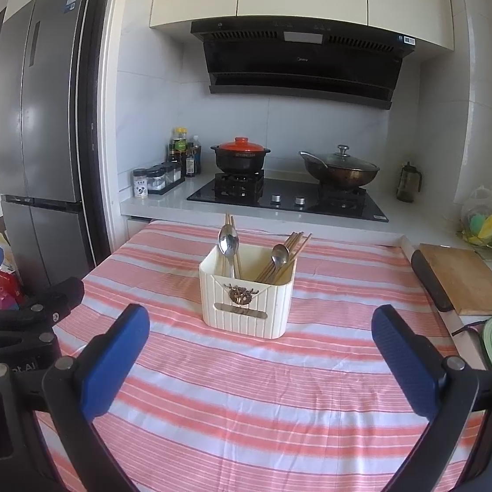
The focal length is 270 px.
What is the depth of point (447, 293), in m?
0.48
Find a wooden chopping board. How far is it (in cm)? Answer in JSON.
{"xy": [474, 290], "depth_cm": 46.2}
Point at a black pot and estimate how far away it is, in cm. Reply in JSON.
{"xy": [233, 162], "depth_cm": 105.7}
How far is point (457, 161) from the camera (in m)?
0.78
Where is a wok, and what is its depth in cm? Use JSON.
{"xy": [340, 170], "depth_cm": 93.3}
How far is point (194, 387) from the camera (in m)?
0.35
